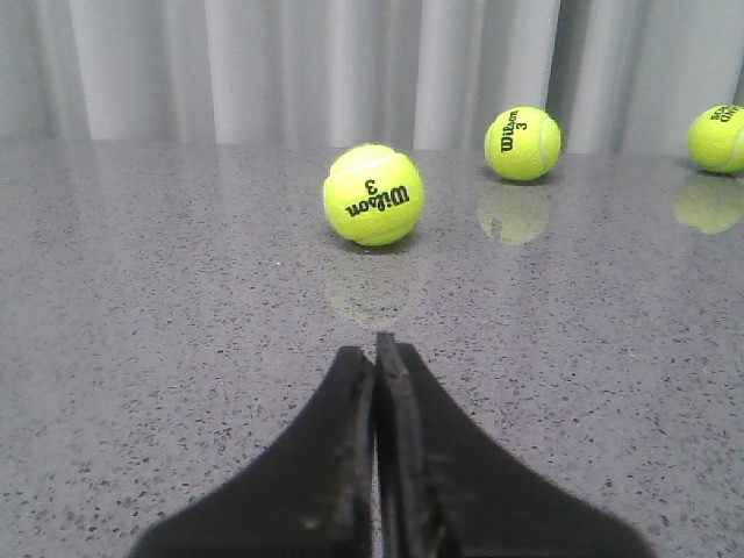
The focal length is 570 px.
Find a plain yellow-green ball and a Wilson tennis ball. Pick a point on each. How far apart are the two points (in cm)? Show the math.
Plain yellow-green ball: at (523, 138), depth ≈ 50.2 cm
Wilson tennis ball: at (716, 133), depth ≈ 54.7 cm
Gap across the image ≈ 19.5 cm
Depth gap = 54.7 - 50.2 = 4.5 cm
Total distance = √(gap across the image² + depth gap²) = √(19.5² + 4.5²) = 20.0 cm
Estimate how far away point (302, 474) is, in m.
0.071
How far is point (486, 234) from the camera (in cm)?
41.6
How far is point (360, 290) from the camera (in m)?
0.334
